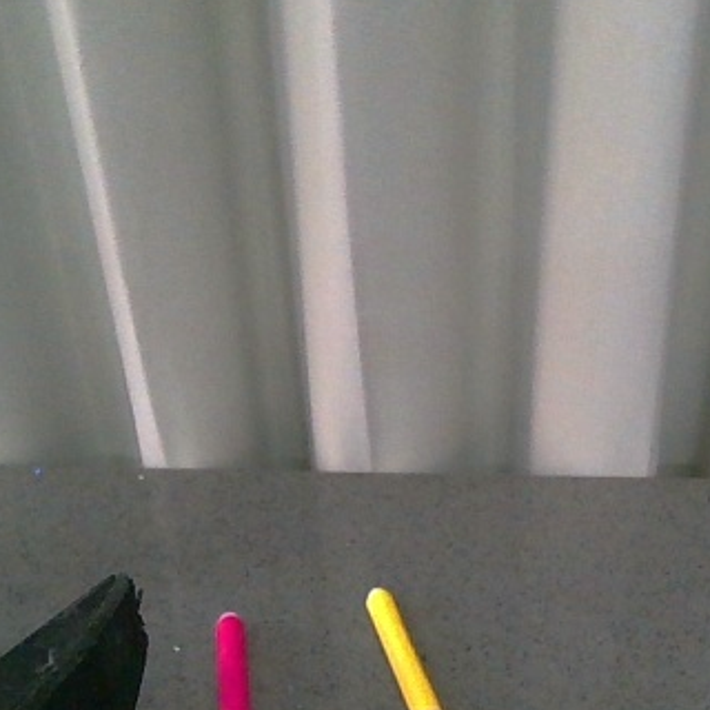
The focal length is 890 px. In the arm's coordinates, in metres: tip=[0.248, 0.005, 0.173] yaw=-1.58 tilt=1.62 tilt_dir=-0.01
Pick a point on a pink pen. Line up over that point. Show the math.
Pink pen: at (234, 695)
Where the gripper would land: below the picture
Gap right in the picture ≈ -0.112 m
Gap up in the picture ≈ 0.257 m
Picture right, in the arm's axes = (cos(yaw), sin(yaw)) = (cos(-1.58), sin(-1.58)) = (-0.009, -1.000)
Picture up, in the arm's axes = (-sin(yaw), cos(yaw)) = (1.000, -0.009)
Move = gap right × picture right + gap up × picture up = -0.112 × (-0.009, -1.000) + 0.257 × (1.000, -0.009) = (0.258, 0.110) m
Goal = tip + move = (0.248, 0.005) + (0.258, 0.110) = (0.506, 0.115) m
Length of the move = √(0.258² + 0.110²) = 0.280 m
Lined up before moving (within 0.02 m)? 0.280 ≥ 0.02, so no
